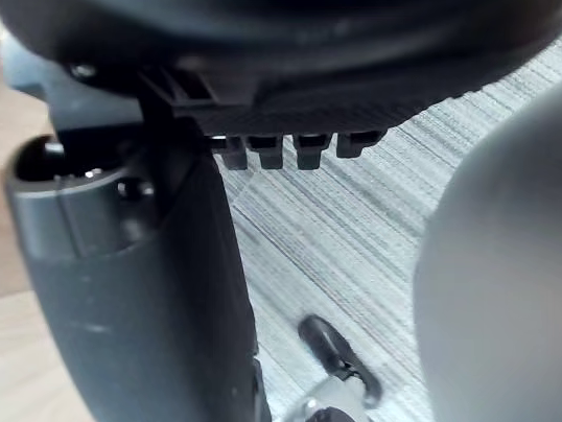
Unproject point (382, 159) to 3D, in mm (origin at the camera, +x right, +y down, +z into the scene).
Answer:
(185, -94, 574)

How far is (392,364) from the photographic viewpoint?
1.888 feet

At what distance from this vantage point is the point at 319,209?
24.06 inches

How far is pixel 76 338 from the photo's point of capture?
0.05m

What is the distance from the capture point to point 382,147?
0.57 m

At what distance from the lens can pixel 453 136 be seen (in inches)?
21.21

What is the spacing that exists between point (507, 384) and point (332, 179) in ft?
1.61

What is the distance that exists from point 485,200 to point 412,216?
39.5cm

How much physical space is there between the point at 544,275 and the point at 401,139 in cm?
48.3

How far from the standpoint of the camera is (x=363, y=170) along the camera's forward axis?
585mm

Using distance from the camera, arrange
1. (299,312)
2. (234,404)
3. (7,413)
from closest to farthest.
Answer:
(234,404)
(7,413)
(299,312)

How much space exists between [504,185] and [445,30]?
15.5cm

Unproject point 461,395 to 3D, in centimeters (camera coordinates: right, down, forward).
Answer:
(9.4, 9.6, 16.5)

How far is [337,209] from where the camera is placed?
1.969 feet

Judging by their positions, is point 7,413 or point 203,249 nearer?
point 203,249

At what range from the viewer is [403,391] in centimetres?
57.0

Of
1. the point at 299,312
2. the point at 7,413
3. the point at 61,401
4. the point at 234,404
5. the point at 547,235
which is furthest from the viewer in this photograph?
the point at 299,312

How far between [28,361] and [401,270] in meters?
0.63

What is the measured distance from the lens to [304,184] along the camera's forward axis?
619 mm

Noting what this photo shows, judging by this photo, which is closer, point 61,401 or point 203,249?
point 203,249

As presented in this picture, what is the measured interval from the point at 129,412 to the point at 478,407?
0.523 ft

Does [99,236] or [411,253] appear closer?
[99,236]

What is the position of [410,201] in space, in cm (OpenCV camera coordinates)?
(22.9, -1.8, 56.1)
